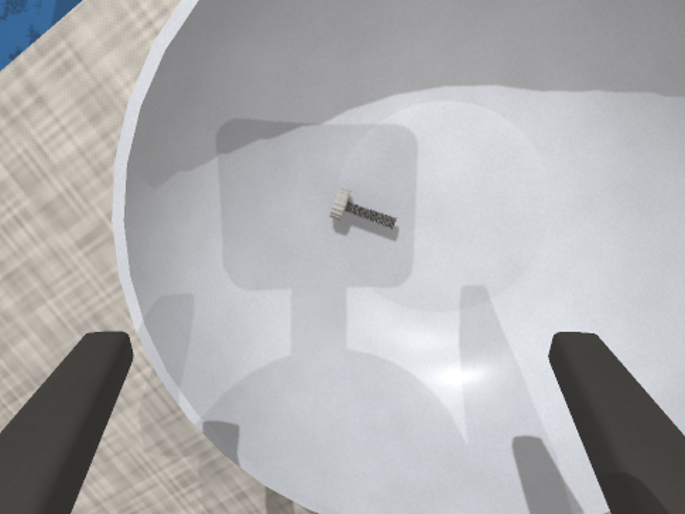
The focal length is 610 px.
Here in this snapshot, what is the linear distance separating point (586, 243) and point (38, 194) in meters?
0.178

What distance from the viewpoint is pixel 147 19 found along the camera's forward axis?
0.187 metres

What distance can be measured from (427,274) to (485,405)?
0.149ft

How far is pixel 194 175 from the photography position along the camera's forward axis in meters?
0.169

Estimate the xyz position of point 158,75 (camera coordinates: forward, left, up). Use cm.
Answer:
(14.0, 4.1, 4.1)

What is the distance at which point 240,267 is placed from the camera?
18.7 cm

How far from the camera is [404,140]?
18.6cm

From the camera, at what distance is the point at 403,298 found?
0.201 meters

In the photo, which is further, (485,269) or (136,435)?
(136,435)

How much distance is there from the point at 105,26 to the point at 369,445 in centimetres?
15.1

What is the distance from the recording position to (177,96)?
15.1 cm

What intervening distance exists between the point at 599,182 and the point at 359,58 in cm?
7.8

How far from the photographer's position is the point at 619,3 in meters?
0.151

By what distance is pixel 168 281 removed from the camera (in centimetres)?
16.7

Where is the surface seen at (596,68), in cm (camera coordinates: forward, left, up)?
(16.7, -6.7, 5.0)
